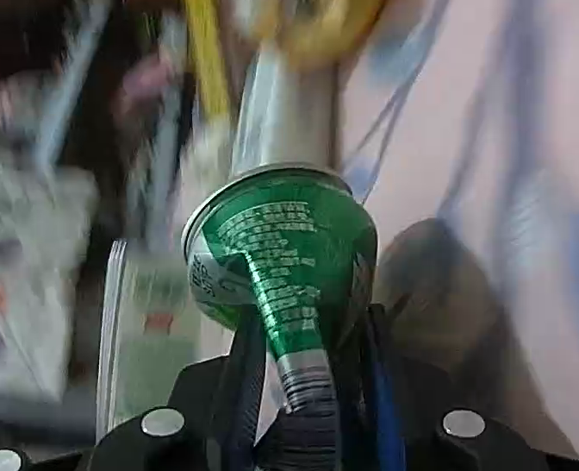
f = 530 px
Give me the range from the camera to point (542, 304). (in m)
approximately 0.105 m
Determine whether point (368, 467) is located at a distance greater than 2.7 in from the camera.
yes
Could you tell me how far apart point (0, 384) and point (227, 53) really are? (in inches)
approximately 40.0 in
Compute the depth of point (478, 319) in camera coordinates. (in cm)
approximately 12.5 cm
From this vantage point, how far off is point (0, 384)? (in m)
approximately 1.000 m
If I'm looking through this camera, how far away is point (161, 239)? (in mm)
approximately 1410 mm
